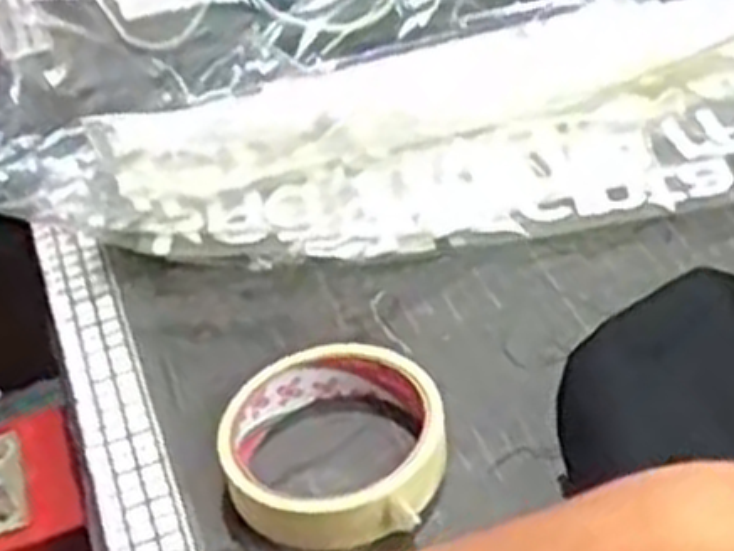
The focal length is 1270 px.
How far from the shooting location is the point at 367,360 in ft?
1.806

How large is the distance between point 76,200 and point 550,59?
269mm

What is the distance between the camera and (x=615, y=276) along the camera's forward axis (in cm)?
60.3

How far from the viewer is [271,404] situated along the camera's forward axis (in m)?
0.547

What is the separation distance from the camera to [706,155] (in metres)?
0.652

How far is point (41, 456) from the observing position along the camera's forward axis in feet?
2.000

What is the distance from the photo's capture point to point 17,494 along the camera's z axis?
1.880 ft

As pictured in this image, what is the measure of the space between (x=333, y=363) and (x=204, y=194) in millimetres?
146

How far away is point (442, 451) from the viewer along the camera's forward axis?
510 millimetres

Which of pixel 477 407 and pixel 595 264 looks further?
pixel 595 264

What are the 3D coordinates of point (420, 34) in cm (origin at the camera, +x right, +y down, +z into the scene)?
(3.2, -14.6, 76.8)

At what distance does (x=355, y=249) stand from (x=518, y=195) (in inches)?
3.68

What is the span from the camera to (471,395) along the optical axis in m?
0.547

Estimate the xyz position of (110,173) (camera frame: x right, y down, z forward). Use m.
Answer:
(-0.130, -0.052, 0.662)

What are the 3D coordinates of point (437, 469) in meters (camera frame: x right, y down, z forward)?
(0.028, 0.076, 0.503)

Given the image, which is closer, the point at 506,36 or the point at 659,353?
the point at 659,353

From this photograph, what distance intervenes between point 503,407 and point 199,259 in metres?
0.180

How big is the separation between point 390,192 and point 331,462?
0.171 metres

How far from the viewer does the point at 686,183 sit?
64.1 centimetres

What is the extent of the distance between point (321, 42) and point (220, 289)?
0.669ft

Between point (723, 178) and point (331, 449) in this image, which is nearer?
point (331, 449)

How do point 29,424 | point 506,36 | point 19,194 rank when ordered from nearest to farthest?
point 29,424
point 19,194
point 506,36

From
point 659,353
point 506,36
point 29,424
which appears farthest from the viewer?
point 506,36
